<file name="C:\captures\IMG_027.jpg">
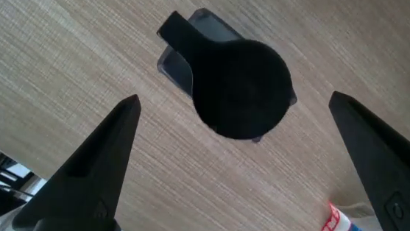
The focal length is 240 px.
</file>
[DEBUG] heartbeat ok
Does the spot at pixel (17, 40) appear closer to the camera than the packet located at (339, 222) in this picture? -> Yes
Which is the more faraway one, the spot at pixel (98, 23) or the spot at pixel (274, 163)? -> spot at pixel (274, 163)
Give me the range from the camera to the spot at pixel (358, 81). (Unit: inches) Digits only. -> 8.0
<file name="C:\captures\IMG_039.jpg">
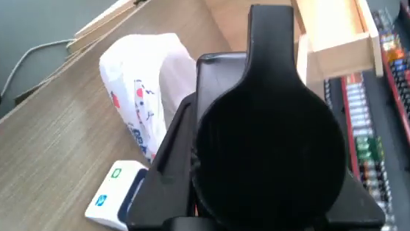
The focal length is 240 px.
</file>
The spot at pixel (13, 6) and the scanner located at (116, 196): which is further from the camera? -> spot at pixel (13, 6)
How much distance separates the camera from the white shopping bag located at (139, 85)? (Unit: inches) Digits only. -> 14.8
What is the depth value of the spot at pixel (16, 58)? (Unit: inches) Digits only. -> 35.2
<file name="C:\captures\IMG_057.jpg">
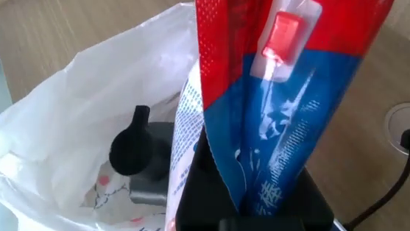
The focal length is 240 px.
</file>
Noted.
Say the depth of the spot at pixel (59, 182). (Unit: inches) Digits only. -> 10.6
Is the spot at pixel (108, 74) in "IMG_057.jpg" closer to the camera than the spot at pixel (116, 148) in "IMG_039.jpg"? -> Yes
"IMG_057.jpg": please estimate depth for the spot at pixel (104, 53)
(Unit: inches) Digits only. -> 11.4
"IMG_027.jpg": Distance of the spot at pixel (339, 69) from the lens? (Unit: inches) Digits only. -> 7.9
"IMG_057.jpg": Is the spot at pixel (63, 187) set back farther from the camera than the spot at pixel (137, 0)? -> No
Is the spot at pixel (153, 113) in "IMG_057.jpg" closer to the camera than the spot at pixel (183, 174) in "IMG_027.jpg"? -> No
